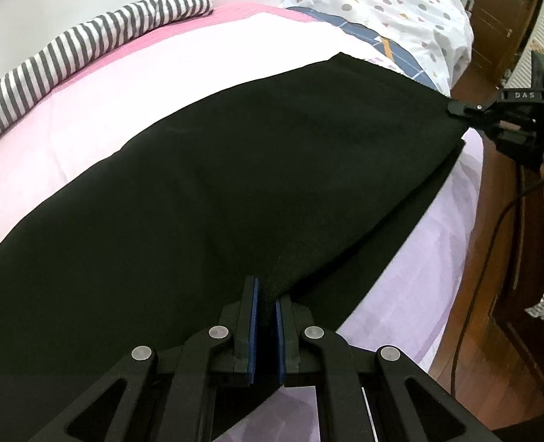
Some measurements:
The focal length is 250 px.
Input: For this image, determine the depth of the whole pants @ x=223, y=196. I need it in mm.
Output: About 155 mm.
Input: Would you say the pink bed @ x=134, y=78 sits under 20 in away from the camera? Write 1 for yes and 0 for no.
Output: 1
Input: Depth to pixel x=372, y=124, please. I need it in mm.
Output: It's about 205 mm away.
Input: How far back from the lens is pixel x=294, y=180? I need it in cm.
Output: Roughly 16.6 cm from the viewpoint.
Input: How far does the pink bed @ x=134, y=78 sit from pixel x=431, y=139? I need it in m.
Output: Roughly 0.346 m in a straight line.
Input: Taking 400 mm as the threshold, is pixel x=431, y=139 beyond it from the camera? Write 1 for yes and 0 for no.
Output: 0
